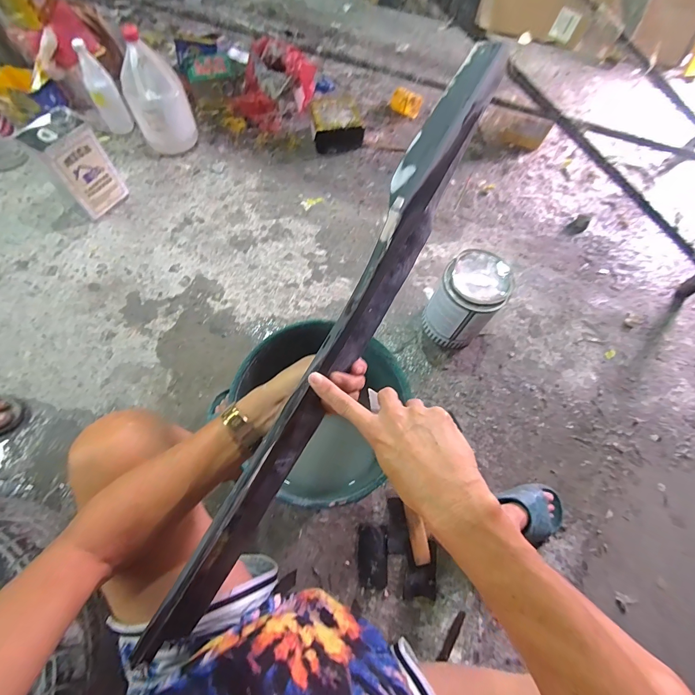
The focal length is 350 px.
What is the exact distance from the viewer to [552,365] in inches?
39.02

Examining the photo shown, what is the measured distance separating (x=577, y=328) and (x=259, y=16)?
6.084 ft

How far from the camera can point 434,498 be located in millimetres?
270

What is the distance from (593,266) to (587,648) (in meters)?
1.209

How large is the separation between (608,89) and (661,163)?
1.201 feet

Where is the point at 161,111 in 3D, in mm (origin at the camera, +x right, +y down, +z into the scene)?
(-562, -712, 1062)

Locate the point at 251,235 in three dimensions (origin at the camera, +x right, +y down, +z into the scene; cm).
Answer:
(-30.2, -35.2, 110.4)

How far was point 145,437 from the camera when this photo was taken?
1.366 ft

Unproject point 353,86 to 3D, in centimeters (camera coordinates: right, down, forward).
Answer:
(2.2, -105.7, 142.8)

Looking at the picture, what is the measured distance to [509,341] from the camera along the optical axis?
39.69 inches

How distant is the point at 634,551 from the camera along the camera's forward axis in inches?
32.40

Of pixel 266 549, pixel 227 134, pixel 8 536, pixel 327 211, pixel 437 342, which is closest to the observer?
pixel 8 536

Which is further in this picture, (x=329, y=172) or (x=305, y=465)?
(x=329, y=172)

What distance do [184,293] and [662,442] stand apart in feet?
4.465

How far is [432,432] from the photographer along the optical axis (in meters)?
0.296

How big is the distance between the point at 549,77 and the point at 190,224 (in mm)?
1646

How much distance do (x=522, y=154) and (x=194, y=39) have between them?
1256 mm

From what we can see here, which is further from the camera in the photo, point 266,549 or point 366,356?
point 266,549

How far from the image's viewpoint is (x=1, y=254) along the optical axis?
1.016m

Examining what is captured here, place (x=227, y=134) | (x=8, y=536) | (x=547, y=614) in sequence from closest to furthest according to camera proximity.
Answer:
(x=547, y=614) < (x=8, y=536) < (x=227, y=134)

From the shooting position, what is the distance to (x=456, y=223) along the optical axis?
3.862 feet

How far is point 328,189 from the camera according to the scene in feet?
3.900

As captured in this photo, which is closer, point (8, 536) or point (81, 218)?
point (8, 536)
